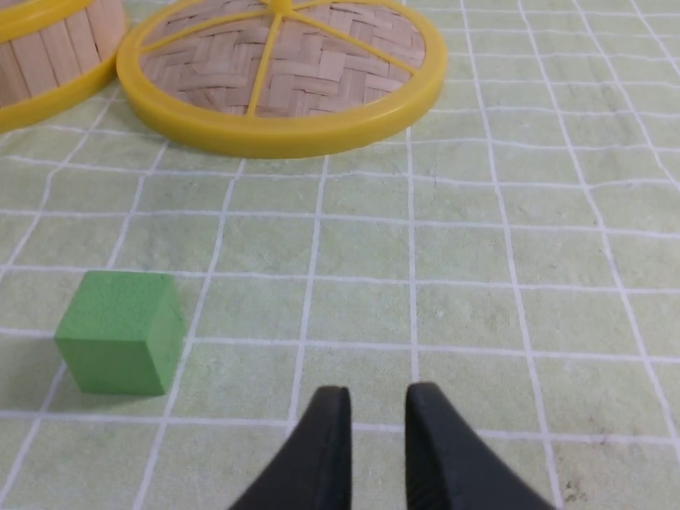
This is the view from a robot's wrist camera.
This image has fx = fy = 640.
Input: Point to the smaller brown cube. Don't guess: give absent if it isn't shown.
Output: absent
